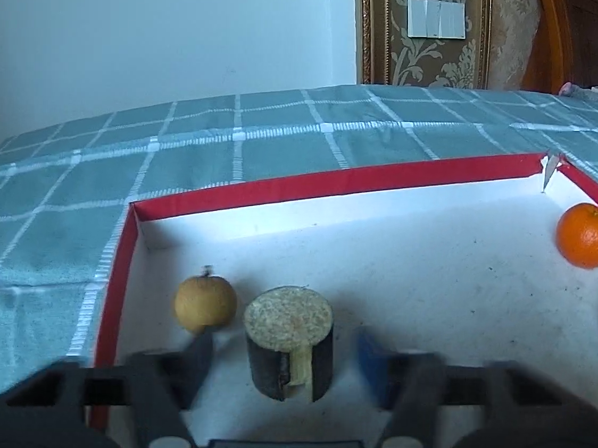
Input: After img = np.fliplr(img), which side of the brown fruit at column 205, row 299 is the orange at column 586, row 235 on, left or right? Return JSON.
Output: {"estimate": "left"}
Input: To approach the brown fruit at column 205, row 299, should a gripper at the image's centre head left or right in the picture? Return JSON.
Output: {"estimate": "left"}
